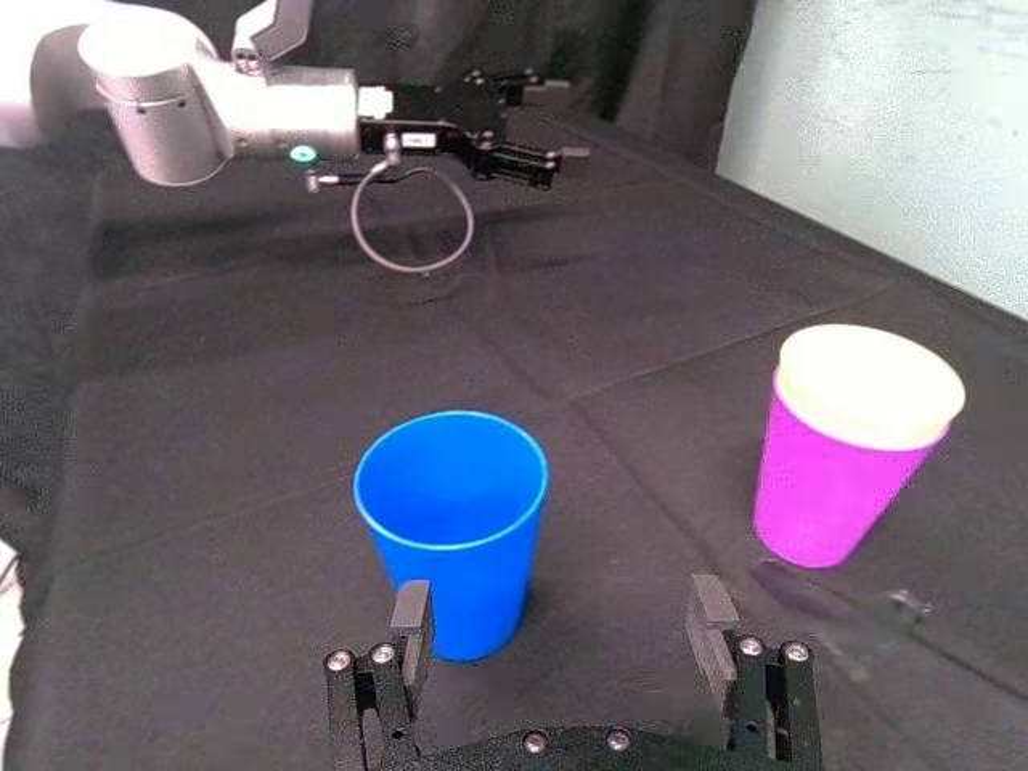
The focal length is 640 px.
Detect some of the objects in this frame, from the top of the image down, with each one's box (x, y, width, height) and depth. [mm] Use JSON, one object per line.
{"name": "purple cup", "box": [755, 324, 209, 245], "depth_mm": 219}
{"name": "blue cup", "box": [353, 411, 196, 251], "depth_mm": 255}

